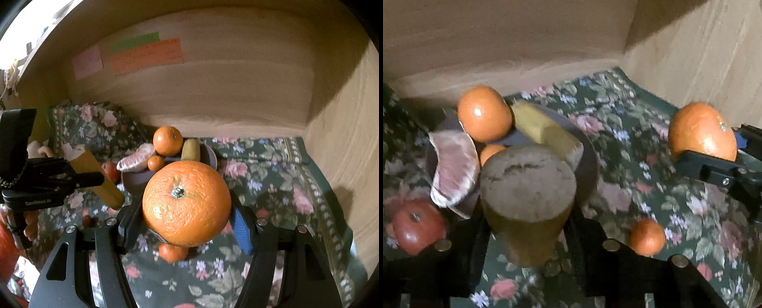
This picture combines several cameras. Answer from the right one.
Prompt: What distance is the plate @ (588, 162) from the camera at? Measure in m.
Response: 0.274m

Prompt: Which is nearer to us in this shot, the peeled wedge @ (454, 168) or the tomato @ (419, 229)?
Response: the tomato

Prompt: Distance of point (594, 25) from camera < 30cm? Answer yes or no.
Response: no

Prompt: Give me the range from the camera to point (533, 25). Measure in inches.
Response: 12.0in

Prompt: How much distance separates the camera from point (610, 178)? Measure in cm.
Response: 28.5cm

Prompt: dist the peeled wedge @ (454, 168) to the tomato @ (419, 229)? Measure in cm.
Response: 7.0cm

